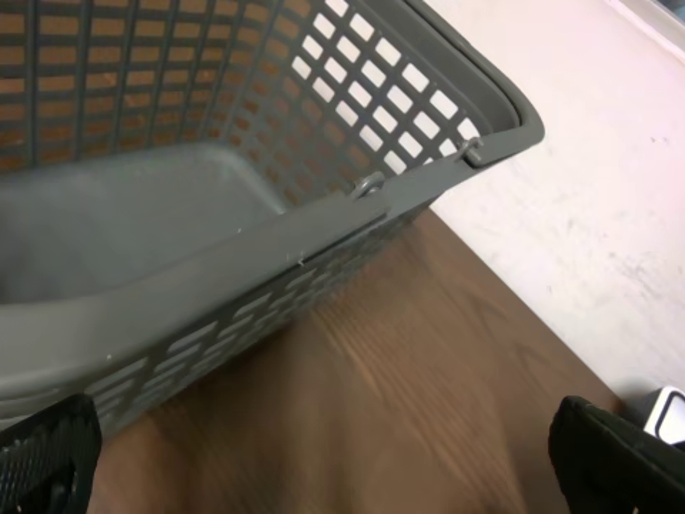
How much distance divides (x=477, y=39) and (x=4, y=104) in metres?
0.573

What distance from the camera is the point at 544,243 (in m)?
0.683

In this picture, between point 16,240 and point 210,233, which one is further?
point 210,233

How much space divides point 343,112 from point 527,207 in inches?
14.26

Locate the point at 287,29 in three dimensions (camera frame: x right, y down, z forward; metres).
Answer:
(-0.053, -0.217, 0.439)

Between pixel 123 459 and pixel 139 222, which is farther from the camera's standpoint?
pixel 139 222

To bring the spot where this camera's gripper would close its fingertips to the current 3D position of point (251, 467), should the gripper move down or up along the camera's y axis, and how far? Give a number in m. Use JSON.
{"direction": "down", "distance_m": 0.133}

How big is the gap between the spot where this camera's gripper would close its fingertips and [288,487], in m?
0.314

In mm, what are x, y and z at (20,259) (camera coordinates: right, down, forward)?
(-248, 2, 345)

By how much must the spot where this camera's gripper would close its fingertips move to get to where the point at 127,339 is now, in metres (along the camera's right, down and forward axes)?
(-0.047, -0.014, 0.012)

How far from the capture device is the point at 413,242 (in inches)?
26.41

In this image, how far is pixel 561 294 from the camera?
2.263 ft

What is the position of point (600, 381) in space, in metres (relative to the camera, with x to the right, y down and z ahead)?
(0.378, 0.184, 0.689)

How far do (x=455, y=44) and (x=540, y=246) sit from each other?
1.309ft

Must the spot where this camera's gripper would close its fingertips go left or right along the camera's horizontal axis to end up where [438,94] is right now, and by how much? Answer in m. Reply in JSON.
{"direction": "right", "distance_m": 0.088}

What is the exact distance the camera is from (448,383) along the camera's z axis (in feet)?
1.742

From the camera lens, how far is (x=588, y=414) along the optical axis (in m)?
0.085

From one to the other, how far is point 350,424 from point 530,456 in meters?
0.234

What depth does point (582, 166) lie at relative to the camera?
0.623 meters

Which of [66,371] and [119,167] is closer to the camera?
[66,371]

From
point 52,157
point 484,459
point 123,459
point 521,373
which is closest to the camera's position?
point 123,459

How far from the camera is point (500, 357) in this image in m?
0.605

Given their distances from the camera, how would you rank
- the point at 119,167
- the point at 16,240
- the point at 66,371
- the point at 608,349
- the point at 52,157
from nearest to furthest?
1. the point at 66,371
2. the point at 16,240
3. the point at 52,157
4. the point at 119,167
5. the point at 608,349

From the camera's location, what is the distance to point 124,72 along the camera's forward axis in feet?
1.255

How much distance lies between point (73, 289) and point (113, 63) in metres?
0.185

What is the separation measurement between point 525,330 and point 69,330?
670mm

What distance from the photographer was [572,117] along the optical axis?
0.611 meters
